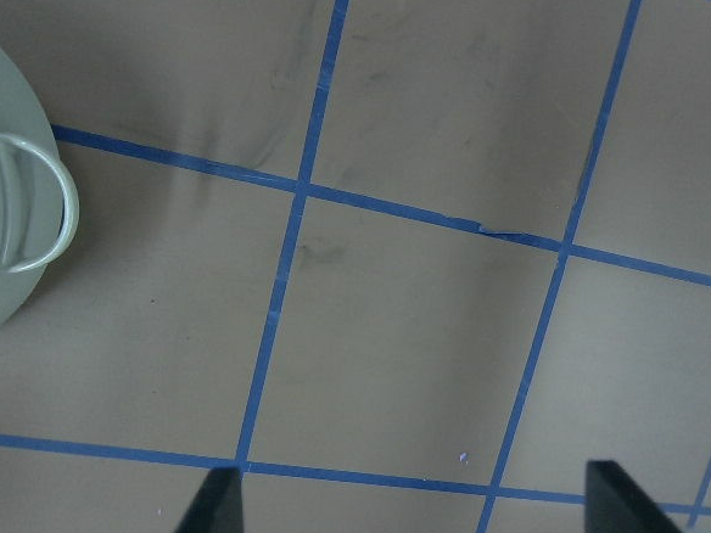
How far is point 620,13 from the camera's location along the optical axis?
454mm

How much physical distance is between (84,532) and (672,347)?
0.55 metres

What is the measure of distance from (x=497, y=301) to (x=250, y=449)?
24.4 cm

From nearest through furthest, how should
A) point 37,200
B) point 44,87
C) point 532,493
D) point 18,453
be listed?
1. point 37,200
2. point 44,87
3. point 18,453
4. point 532,493

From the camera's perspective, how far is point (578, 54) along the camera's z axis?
454 mm

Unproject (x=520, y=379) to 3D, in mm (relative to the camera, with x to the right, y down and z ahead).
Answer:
(149, 102, 507)

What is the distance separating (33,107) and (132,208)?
0.307 feet

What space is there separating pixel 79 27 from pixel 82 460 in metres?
0.32

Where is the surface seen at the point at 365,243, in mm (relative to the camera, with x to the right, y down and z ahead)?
(8, -18, 454)

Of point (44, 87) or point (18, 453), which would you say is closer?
point (44, 87)

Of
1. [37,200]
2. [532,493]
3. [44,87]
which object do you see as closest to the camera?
[37,200]

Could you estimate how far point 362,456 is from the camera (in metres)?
0.49

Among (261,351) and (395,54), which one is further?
(261,351)

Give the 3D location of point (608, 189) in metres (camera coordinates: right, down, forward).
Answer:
(0.220, -0.067, 0.484)

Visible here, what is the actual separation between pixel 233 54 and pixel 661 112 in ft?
1.19

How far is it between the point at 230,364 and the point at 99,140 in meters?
0.19

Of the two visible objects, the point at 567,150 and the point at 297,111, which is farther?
the point at 567,150

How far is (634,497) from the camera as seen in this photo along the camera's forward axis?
0.398 ft

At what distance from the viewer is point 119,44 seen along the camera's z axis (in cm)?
39.3

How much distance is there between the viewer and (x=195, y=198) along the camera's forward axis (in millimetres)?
423

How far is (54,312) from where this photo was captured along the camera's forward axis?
16.57 inches

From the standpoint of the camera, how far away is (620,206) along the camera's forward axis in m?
0.49

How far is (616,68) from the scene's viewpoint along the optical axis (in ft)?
1.52
